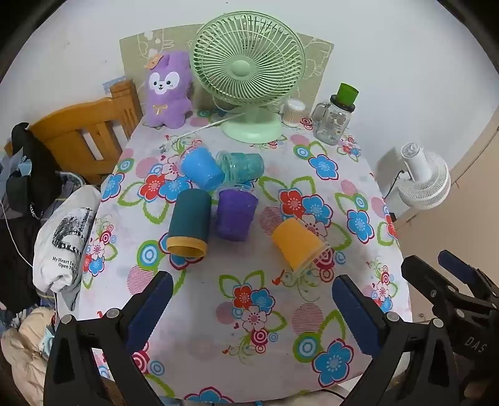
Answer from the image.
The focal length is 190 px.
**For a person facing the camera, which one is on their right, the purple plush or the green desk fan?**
The purple plush

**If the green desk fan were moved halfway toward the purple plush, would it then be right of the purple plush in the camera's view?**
Yes

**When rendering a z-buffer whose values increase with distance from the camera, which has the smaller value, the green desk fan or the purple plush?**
The green desk fan

